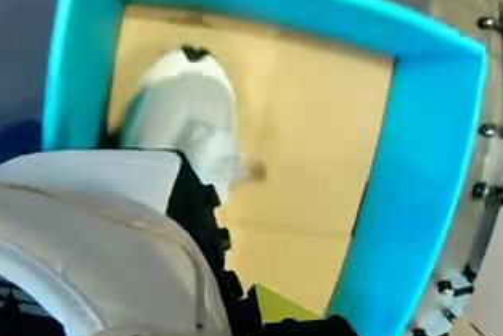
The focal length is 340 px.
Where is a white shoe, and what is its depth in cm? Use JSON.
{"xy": [182, 108], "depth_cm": 25.4}
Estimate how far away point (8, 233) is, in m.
0.070
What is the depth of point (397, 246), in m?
0.285
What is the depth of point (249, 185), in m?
0.349
